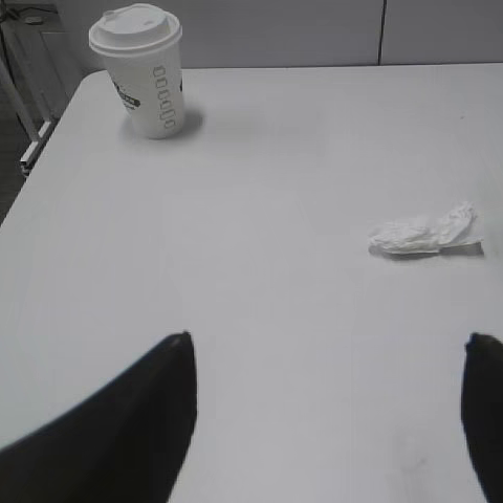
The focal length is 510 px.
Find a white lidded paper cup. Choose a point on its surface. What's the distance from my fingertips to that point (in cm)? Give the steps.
Where the fingertips would meet: at (329, 375), depth ~ 12.0 cm
White lidded paper cup: at (140, 68), depth ~ 50.4 cm
Ahead = object depth - fingertip depth = 50.4 - 12.0 = 38.4 cm
Right of the fingertips ~ -17.6 cm
Down from the fingertips ~ -19.6 cm
Total distance = sqrt(ahead**2 + right**2 + down**2) = sqrt(38.4**2 + (-17.6)**2 + (-19.6)**2) = 46.6 cm
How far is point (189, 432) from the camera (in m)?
0.114
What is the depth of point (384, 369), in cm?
38.0
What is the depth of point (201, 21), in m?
0.638
